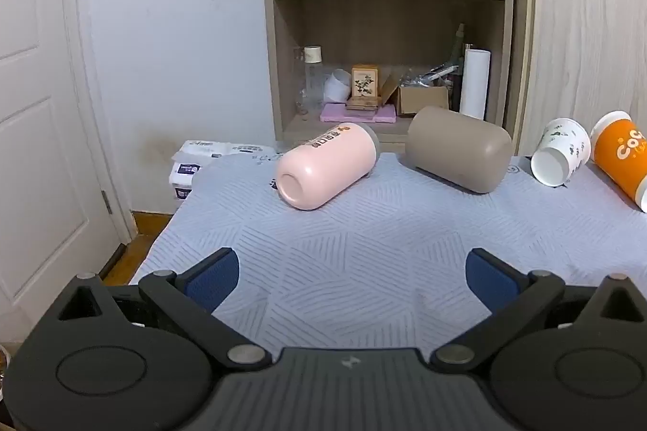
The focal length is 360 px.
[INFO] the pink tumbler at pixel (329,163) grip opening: 5.9 cm
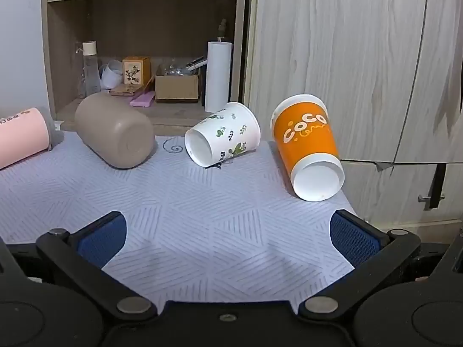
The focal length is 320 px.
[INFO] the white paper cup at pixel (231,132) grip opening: 6.0 cm
